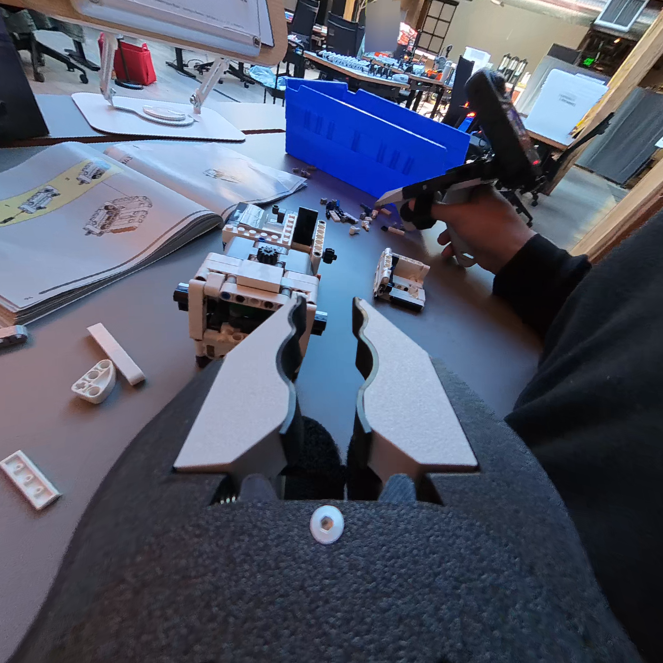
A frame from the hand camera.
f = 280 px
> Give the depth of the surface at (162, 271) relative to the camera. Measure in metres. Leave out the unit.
0.240
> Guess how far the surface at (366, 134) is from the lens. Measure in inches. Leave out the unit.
16.5
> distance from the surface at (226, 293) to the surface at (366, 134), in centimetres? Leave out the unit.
39.7
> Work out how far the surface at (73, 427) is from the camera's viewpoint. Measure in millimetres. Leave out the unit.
149
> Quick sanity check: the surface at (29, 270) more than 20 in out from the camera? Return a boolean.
false
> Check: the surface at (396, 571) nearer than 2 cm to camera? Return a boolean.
false
